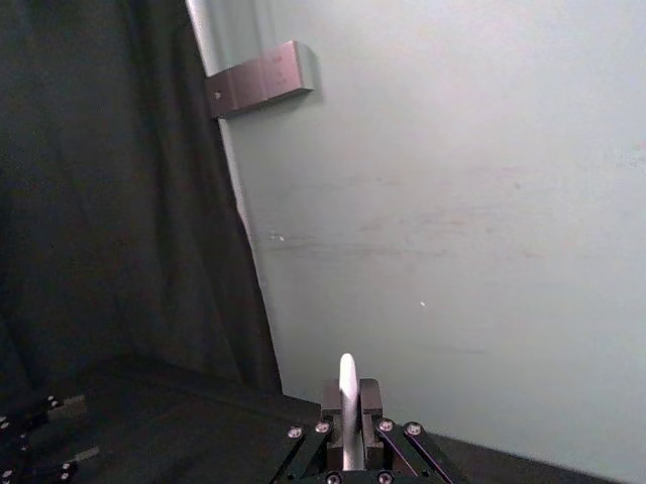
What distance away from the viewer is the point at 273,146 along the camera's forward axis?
87.4cm

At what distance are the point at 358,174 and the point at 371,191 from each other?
41 millimetres

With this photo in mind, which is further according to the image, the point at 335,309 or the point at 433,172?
the point at 335,309

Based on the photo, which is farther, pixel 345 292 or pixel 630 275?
pixel 345 292

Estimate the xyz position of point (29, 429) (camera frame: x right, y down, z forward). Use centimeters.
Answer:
(-29.1, 18.6, 39.2)

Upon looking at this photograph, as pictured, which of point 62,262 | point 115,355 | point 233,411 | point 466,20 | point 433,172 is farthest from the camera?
point 115,355

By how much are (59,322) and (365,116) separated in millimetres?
727

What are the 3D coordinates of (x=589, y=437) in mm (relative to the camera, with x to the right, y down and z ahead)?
(450, 328, 662)

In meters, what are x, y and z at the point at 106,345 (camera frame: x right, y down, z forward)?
(-0.468, 0.223, 0.855)

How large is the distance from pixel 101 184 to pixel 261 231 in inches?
13.95

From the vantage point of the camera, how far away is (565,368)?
655mm

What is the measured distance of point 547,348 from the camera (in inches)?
26.09

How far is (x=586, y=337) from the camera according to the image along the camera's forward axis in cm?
62.6

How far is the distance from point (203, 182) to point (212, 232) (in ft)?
0.389

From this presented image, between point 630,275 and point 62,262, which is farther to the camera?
point 62,262

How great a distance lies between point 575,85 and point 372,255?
43.4 centimetres

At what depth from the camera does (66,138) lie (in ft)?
2.513

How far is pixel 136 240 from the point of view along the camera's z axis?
0.864 metres

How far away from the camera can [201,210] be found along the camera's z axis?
3.020ft

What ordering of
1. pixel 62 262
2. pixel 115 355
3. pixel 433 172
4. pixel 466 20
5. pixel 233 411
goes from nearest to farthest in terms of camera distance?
pixel 233 411 → pixel 466 20 → pixel 433 172 → pixel 62 262 → pixel 115 355

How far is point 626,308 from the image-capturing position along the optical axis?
0.588 metres

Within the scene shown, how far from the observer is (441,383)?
78.7 cm

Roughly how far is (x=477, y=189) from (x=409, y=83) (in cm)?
21.5
